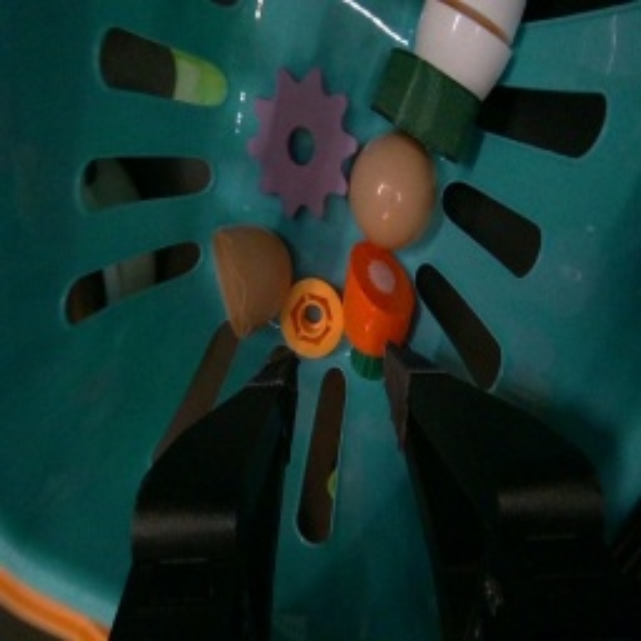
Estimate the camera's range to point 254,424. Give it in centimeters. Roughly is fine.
9 centimeters
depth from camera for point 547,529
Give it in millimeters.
71 millimeters
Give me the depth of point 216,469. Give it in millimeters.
78 millimeters
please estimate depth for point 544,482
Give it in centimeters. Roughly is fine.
7 centimeters
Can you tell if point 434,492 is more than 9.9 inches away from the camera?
No
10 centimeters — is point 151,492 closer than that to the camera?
Yes
